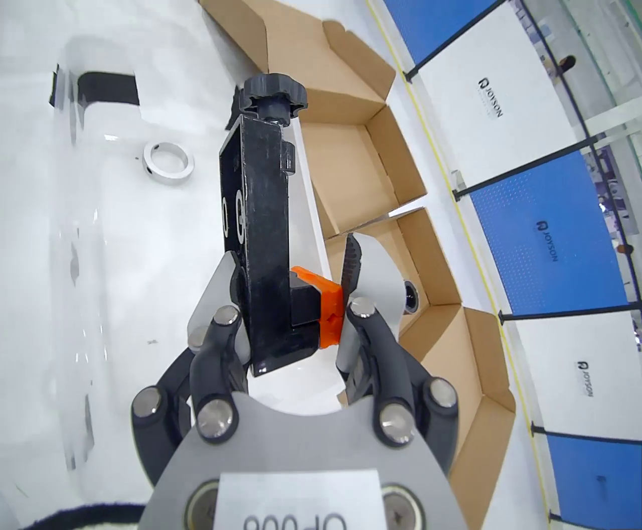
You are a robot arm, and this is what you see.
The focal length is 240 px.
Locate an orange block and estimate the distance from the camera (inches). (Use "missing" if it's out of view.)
(x=331, y=311), 4.6 in
